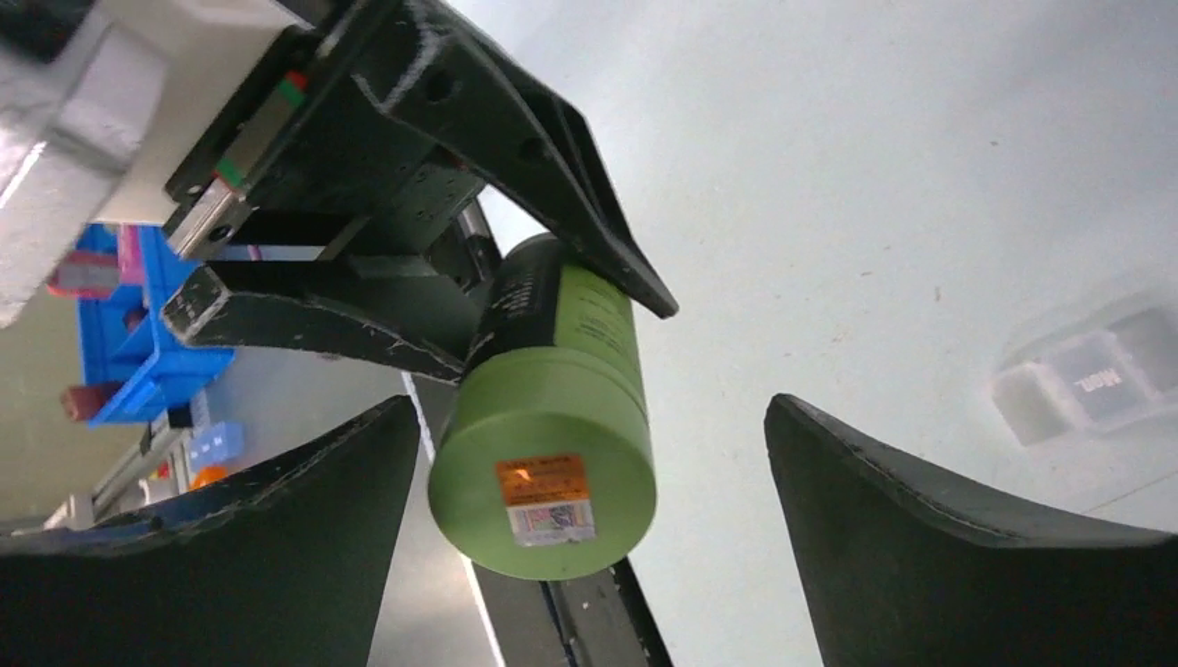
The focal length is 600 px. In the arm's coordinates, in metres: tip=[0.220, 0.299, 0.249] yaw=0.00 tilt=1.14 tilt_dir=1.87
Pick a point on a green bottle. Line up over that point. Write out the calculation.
Green bottle: pixel (542, 475)
Where the gripper would land: (591, 404)
Offset right in the picture ≈ 0.004 m
Offset up in the picture ≈ -0.016 m
Picture right, in the arm's axes = (cos(yaw), sin(yaw)) = (cos(0.00), sin(0.00)) = (1.000, 0.000)
Picture up, in the arm's axes = (-sin(yaw), cos(yaw)) = (0.000, 1.000)
Move = offset right × picture right + offset up × picture up = 0.004 × (1.000, 0.000) + (-0.016) × (0.000, 1.000) = (0.004, -0.016) m
New position = tip + move = (0.220, 0.299) + (0.004, -0.016) = (0.224, 0.283) m
Distance to move = √(0.004² + (-0.016)²) = 0.016 m
Already lined up (within 0.02 m)? 0.016 < 0.02, so yes
